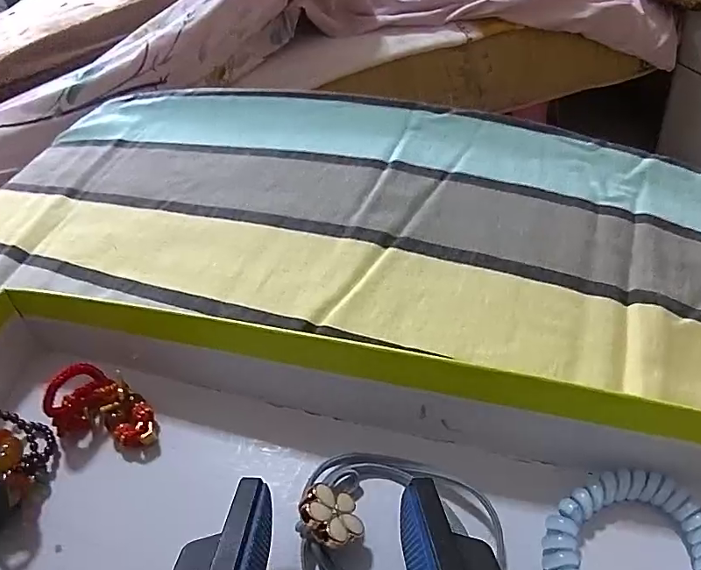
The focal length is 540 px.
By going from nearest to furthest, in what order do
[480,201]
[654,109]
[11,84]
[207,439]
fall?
1. [207,439]
2. [480,201]
3. [11,84]
4. [654,109]

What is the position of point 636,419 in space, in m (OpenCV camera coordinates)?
(0.073, 0.032, 0.120)

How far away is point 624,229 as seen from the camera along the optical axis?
0.21 meters

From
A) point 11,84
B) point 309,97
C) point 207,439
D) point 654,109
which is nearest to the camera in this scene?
point 207,439

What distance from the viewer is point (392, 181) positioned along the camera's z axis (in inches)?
9.54

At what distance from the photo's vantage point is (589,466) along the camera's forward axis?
0.13 metres

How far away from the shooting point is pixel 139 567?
0.413ft

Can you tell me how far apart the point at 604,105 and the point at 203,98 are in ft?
3.41

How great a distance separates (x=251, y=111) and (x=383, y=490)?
24.1cm

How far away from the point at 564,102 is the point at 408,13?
0.46 meters

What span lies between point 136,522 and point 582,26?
0.96m

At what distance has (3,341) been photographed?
17.3 cm

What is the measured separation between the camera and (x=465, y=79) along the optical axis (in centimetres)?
79.6

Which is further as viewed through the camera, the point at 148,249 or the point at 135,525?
the point at 148,249

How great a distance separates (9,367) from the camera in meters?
0.18

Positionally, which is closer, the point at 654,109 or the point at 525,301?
the point at 525,301

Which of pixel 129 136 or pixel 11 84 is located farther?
pixel 11 84

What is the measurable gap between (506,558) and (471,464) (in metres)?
0.03

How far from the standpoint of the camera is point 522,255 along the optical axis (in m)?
0.20

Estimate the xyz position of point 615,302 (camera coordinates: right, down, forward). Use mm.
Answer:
(97, 4, 182)

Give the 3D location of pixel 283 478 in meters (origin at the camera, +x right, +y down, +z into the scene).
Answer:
(-0.019, 0.054, 0.143)

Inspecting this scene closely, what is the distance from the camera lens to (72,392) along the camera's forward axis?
0.523ft

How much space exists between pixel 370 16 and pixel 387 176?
1.931ft
